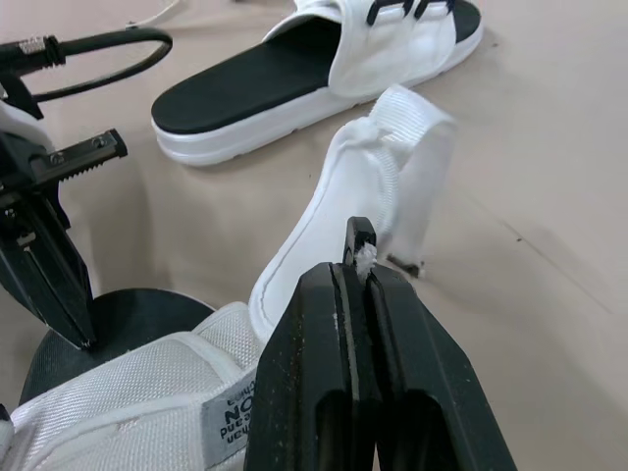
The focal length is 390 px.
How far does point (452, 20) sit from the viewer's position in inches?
10.41

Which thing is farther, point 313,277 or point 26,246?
point 26,246

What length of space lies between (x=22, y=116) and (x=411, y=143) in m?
0.182

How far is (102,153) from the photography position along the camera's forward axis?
0.184 metres

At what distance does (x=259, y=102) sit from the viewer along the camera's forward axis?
0.802 feet

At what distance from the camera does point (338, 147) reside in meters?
0.122

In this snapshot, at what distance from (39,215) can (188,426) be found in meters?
0.130

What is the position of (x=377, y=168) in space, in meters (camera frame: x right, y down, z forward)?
(0.018, -0.020, 0.111)

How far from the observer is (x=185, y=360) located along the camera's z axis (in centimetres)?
13.1

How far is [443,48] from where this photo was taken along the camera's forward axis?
0.271 meters

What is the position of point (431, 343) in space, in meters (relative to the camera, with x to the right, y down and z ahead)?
(0.019, 0.018, 0.064)

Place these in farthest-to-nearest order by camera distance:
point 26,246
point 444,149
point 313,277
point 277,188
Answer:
point 277,188 → point 26,246 → point 444,149 → point 313,277

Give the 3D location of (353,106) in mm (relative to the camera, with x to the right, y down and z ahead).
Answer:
(27, -95, 277)

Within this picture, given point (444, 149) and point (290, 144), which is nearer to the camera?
point (444, 149)

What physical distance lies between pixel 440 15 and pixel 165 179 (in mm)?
217

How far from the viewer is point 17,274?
0.158 metres

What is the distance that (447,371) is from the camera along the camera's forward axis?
0.061 m

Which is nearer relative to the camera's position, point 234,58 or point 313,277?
point 313,277

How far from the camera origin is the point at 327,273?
0.259 feet

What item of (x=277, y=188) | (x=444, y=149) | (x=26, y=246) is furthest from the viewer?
(x=277, y=188)

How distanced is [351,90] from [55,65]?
0.171 metres

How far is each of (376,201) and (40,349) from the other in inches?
6.53

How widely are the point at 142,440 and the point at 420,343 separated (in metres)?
0.087
